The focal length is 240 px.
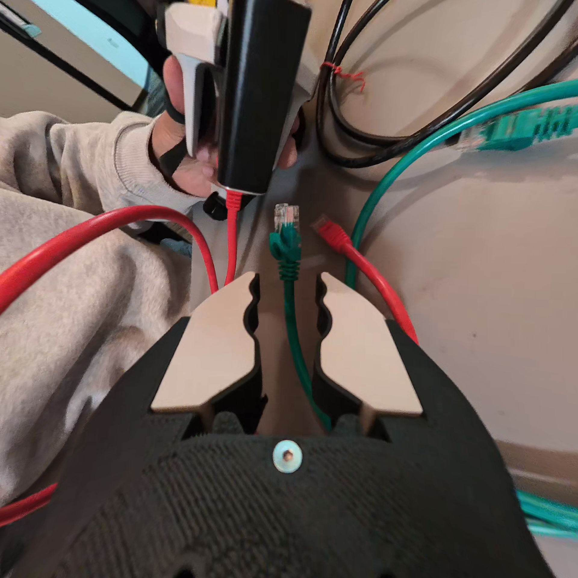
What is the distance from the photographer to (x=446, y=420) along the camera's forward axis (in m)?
0.062

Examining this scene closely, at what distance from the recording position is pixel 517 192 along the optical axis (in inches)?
4.43

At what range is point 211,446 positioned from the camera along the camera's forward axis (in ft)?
0.170

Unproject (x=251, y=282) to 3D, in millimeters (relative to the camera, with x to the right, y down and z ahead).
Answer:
(-18, -3, 116)

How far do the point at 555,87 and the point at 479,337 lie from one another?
0.107 meters

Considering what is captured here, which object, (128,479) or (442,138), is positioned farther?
(442,138)

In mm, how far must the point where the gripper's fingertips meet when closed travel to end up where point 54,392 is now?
253

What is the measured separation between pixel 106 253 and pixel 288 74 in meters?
0.290

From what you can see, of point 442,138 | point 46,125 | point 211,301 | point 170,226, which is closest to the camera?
point 211,301

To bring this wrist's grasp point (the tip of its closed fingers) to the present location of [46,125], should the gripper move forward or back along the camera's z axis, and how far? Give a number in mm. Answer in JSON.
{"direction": "forward", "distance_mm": 155}

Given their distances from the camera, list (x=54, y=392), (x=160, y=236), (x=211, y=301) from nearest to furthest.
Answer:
(x=211, y=301)
(x=54, y=392)
(x=160, y=236)

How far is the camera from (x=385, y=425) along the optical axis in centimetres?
6.0

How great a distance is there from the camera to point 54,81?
2665 millimetres

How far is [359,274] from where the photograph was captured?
151 mm

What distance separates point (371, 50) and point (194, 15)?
15.4 cm

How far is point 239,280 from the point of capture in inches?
4.66

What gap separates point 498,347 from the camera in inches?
4.15

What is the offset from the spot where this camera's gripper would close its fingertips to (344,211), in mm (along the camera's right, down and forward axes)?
(39, -47, 22)

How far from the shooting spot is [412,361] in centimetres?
7.8

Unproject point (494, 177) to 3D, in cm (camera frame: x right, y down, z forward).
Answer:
(10.1, -5.5, 11.9)

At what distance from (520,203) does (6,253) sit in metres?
0.404

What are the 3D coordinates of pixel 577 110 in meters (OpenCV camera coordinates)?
(0.112, -0.069, 0.094)

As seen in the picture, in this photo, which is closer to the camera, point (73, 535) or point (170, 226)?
point (73, 535)

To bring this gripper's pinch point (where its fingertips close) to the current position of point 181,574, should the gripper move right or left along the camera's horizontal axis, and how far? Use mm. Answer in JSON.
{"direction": "left", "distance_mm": 16}

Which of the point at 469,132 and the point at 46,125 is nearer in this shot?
the point at 469,132

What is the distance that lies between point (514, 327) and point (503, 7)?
173 millimetres

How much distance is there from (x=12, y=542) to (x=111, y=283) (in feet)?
0.769
